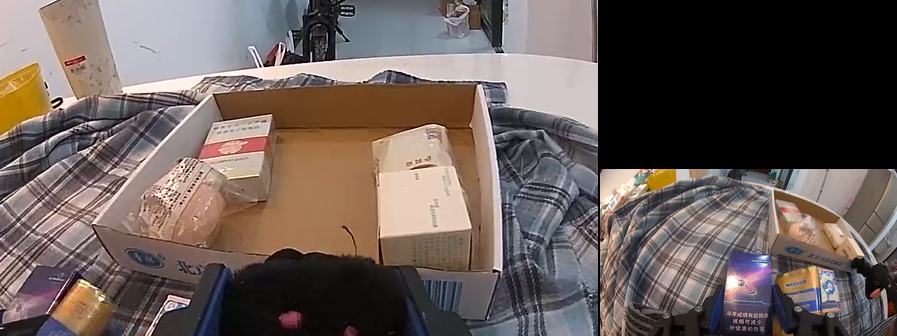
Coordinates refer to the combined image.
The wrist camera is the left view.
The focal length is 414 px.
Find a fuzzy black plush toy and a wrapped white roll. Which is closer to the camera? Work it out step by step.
Fuzzy black plush toy: at (315, 324), depth ≈ 9.6 cm
Wrapped white roll: at (412, 147), depth ≈ 26.5 cm
Depths: 9.6 < 26.5
Closer: fuzzy black plush toy
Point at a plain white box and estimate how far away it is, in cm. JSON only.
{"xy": [425, 220], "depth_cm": 17.9}
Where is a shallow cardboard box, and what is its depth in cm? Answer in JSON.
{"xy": [487, 157], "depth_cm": 23.3}
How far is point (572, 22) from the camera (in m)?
1.20
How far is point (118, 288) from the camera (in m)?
0.25
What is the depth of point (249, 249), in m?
0.26
